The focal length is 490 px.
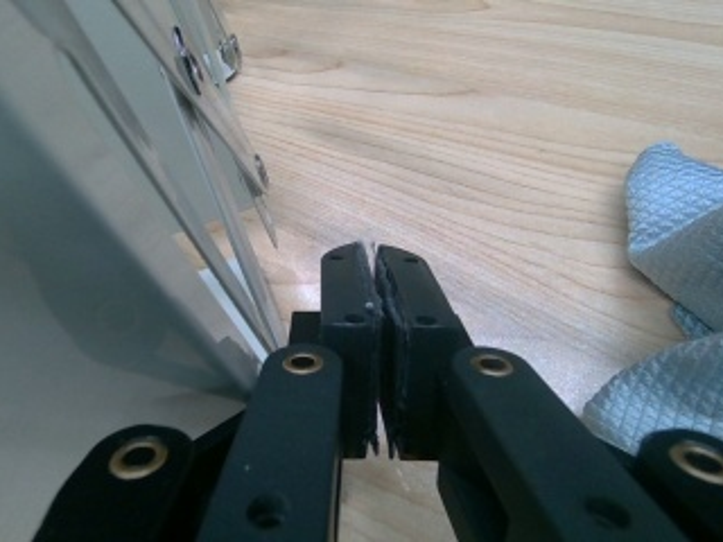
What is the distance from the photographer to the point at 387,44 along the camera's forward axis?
0.233 m

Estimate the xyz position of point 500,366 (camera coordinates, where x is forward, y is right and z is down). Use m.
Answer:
(0.073, 0.020, 0.014)

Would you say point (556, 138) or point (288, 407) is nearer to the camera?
point (288, 407)

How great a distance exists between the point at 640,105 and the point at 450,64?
0.250ft

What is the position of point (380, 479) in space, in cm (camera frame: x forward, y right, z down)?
(12.5, 0.5, 5.3)

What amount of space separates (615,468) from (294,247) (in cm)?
13.1

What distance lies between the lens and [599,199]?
16.7 centimetres

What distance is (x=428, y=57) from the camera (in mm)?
222

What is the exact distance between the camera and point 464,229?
16.7 cm

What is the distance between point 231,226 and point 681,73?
18.0 cm

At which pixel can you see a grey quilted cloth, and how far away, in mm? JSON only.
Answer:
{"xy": [719, 294], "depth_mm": 125}

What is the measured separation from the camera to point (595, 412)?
12.6cm

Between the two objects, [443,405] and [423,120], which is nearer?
[443,405]

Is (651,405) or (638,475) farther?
(651,405)

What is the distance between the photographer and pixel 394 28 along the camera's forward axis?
23.9 cm

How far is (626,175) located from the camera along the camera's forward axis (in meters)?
0.171

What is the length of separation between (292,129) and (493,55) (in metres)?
0.094

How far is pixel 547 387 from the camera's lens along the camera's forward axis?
68 millimetres
